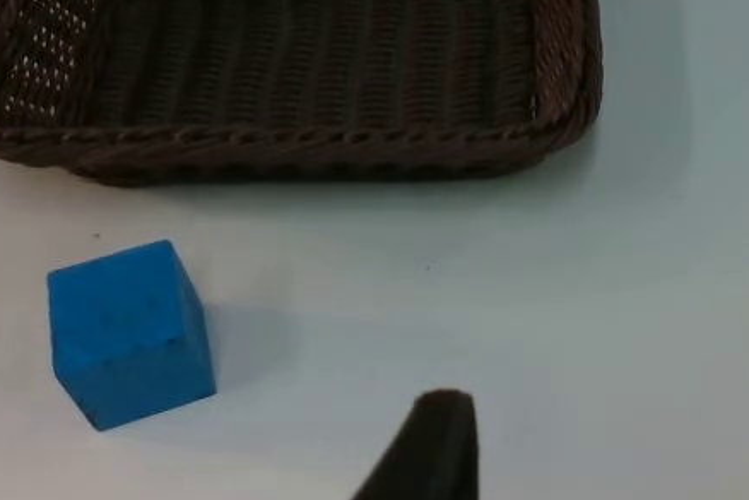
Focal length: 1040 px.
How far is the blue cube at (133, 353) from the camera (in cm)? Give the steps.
True size ≈ 6.8 cm
Edges: (105, 257), (151, 415)
Size in pixels = √((151 - 105)² + (415 - 257)²) = 165 px
Depth = focal length × true size / size in pixels = 1040 × 6.8 / 165 = 42.9 cm
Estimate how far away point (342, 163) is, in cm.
48.6
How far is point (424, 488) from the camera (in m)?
0.09
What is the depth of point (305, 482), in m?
0.41
